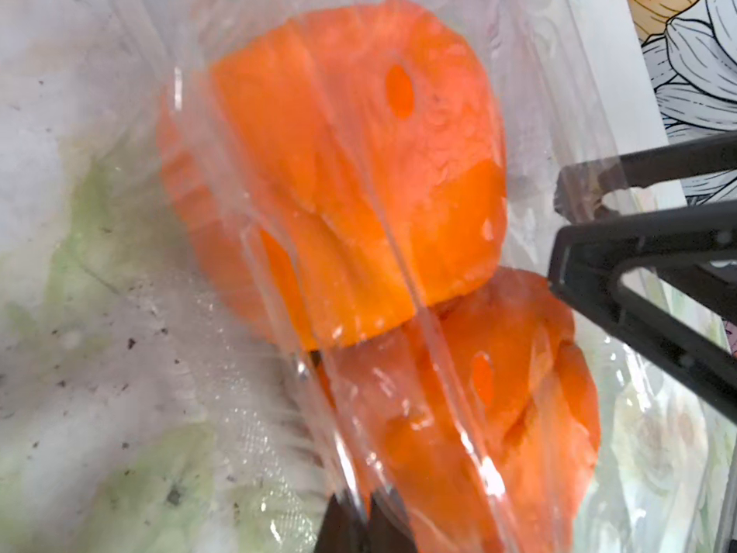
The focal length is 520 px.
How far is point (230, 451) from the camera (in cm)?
12.7
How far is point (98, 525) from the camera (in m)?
0.105
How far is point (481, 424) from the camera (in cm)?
11.7
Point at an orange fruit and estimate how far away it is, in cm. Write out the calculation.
Pixel: (367, 63)
Edges: (277, 28), (412, 314)
Apparent size = √((412 − 277)² + (314 − 28)²) = 316 px
True size ≈ 6.2 cm
Distance = focal length × true size / apparent size = 520 × 6.2 / 316 = 10.2 cm
